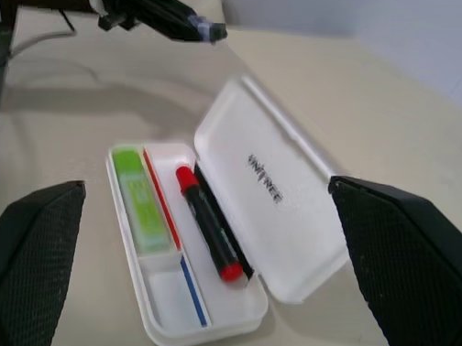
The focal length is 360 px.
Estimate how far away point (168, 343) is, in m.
0.215
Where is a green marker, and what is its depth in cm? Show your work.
Pixel: (148, 228)
Edges: (125, 205), (154, 197)
Size in pixels = sqrt((154 - 125)^2 + (205 - 197)^2) = 30 px
Physical size ≈ 2.4 cm
Distance = focal length * physical size / size in pixels = 360 * 2.4 / 30 = 28.8 cm
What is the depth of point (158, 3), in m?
0.342
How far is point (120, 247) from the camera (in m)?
0.271
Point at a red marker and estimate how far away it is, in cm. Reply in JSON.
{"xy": [224, 255], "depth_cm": 26.3}
